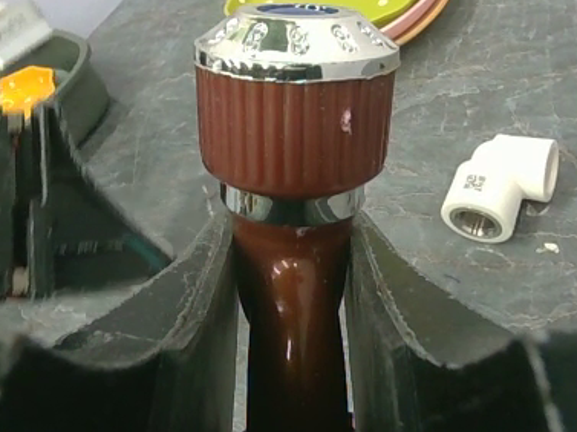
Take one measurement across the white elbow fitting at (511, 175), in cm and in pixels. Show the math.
True size ≈ 6.8 cm
Opposite edges: (456, 231), (547, 140)
Size in the image = √((547 − 456)² + (231 − 140)²) = 129 px
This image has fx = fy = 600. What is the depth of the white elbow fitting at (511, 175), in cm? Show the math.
Depth = focal length × true size ÷ size in the image = 600 × 6.8 ÷ 129 = 31.6 cm
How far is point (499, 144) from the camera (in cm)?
32.2
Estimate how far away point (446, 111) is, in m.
0.402
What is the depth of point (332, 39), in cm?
10.1
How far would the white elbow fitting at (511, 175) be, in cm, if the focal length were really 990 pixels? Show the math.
Depth = focal length × true size ÷ size in the image = 990 × 6.8 ÷ 129 = 52.2 cm
